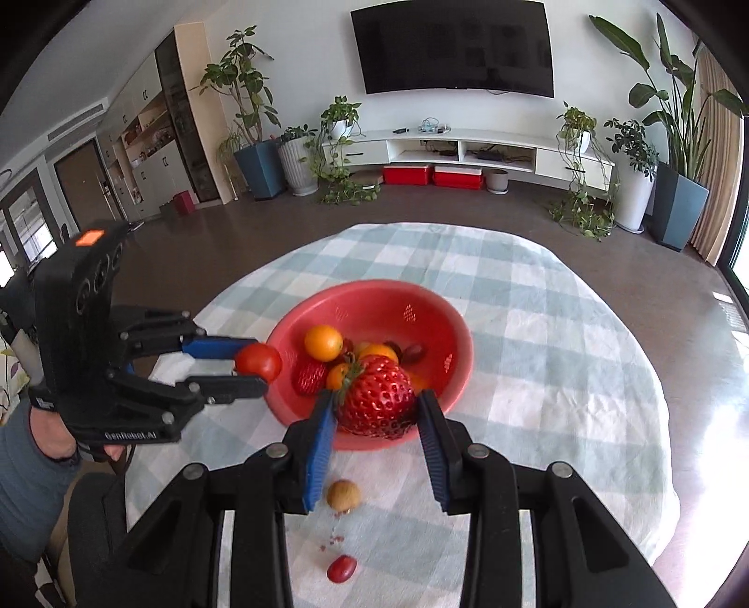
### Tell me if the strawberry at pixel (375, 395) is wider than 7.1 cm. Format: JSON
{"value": false}

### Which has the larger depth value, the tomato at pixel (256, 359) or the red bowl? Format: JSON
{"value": "red bowl"}

